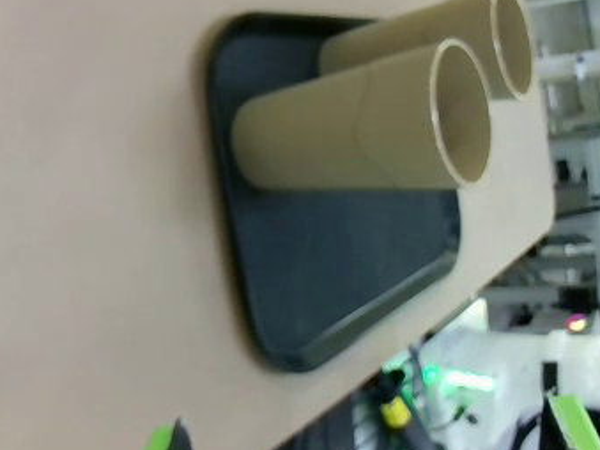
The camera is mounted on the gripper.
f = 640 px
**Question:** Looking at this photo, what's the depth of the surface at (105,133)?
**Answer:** 35.6 centimeters

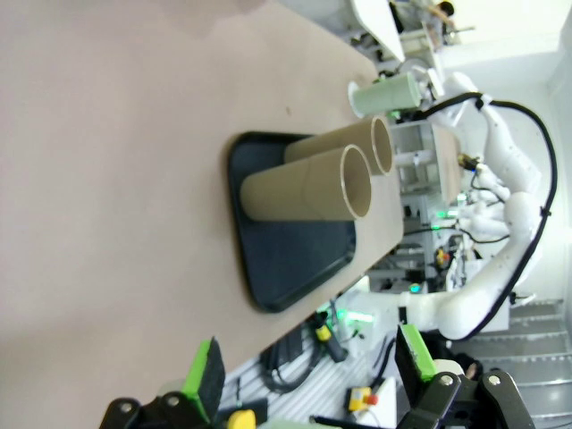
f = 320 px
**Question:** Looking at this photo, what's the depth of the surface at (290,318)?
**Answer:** 50.1 centimeters

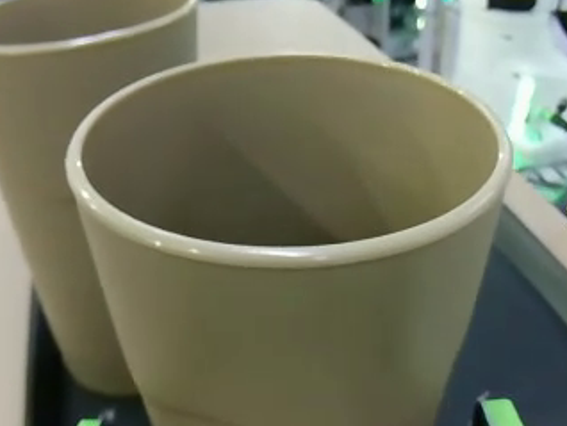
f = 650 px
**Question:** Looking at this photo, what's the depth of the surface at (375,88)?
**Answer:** 15.4 centimeters

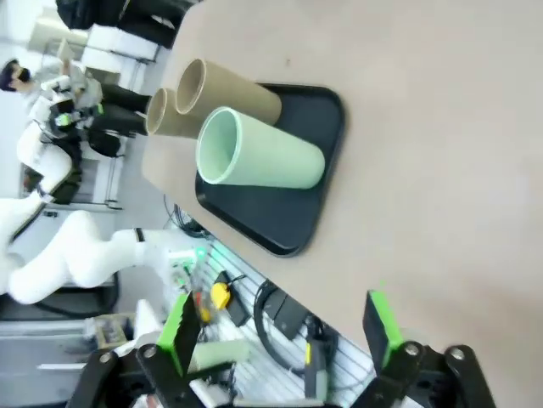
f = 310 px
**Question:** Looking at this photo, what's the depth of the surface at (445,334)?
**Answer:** 29.0 centimeters

